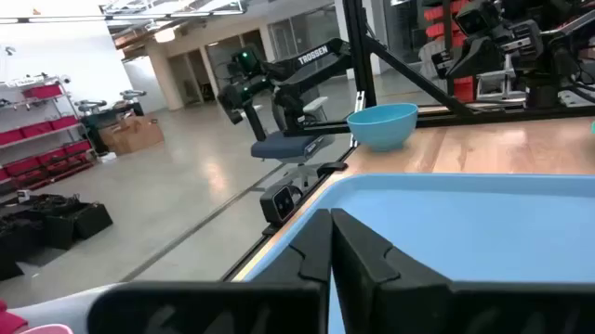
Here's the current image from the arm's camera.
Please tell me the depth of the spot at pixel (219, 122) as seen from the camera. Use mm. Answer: Approximately 5378 millimetres.
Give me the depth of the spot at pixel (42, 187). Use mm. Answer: Approximately 4193 millimetres.
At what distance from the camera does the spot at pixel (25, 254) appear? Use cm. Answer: Approximately 255 centimetres.
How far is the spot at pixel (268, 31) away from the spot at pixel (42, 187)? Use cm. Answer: Approximately 419 centimetres.
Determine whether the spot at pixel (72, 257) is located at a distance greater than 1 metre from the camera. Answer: Yep.
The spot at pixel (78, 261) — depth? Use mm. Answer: Approximately 2306 millimetres.
